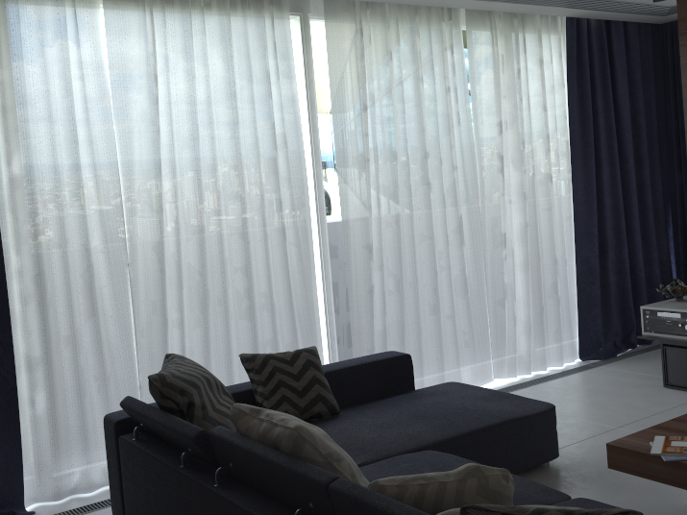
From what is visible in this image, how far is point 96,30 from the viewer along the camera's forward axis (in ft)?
14.3

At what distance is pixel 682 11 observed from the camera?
4932mm

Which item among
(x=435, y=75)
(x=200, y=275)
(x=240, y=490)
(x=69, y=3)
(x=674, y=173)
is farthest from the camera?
(x=674, y=173)

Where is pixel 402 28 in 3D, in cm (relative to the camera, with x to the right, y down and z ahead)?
(38, -147, 537)

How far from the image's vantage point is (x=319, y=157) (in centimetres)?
516

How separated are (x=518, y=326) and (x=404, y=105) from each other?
1796mm

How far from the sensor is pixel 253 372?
4.12m

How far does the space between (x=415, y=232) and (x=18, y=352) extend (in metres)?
2.45

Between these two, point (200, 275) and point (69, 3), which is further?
point (200, 275)

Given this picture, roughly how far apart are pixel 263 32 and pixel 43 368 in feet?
7.05

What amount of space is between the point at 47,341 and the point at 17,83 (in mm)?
1249

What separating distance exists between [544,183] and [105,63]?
10.3ft

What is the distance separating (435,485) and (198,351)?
103 inches

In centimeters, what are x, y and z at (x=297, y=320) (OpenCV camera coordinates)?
(-27, 37, 503)

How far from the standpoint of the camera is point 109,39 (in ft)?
14.4

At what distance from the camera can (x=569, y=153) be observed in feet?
20.1

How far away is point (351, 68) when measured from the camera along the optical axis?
5.15 m

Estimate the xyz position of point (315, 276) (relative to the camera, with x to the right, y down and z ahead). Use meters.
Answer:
(-0.16, 0.11, 5.08)

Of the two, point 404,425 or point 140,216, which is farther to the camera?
point 140,216

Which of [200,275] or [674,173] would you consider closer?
[200,275]

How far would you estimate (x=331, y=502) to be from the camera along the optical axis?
2433 mm

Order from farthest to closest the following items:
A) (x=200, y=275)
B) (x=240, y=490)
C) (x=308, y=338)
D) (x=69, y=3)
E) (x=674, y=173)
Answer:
(x=674, y=173) → (x=308, y=338) → (x=200, y=275) → (x=69, y=3) → (x=240, y=490)

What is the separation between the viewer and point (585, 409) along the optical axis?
197 inches
